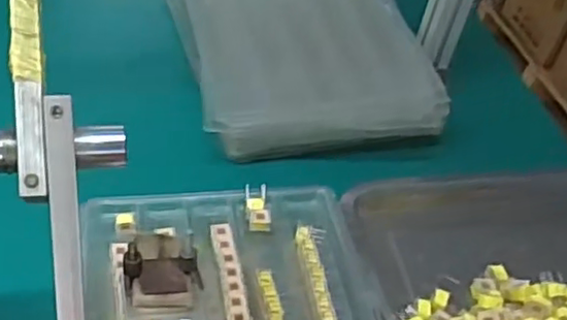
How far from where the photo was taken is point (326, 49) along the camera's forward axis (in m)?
0.649

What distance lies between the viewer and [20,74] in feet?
0.957

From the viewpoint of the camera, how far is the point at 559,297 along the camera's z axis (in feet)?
1.741

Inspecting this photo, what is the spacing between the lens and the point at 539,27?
1854 millimetres

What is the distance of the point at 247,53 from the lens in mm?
650

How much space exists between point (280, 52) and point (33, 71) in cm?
36.2

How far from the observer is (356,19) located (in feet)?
2.325

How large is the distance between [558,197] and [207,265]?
336 mm

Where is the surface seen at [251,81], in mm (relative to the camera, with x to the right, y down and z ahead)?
(-31, -71, 619)

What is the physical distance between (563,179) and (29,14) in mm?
510

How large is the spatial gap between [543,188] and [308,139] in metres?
0.217

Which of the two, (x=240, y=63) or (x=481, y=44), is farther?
(x=481, y=44)

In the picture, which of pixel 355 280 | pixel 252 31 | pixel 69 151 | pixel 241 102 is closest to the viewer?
pixel 69 151

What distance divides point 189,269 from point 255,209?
20.6 cm

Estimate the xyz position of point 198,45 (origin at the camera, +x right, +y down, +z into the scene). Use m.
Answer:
(-0.087, -0.115, 0.690)

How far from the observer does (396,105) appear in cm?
63.6

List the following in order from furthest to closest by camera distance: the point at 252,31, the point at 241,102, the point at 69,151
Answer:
1. the point at 252,31
2. the point at 241,102
3. the point at 69,151

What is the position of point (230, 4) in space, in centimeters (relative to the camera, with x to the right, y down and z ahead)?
(-5.8, -16.3, 72.4)

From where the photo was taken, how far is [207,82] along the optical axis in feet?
2.108

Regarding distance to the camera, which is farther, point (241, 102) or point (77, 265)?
point (241, 102)

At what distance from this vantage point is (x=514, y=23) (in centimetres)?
194.9

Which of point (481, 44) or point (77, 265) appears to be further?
point (481, 44)
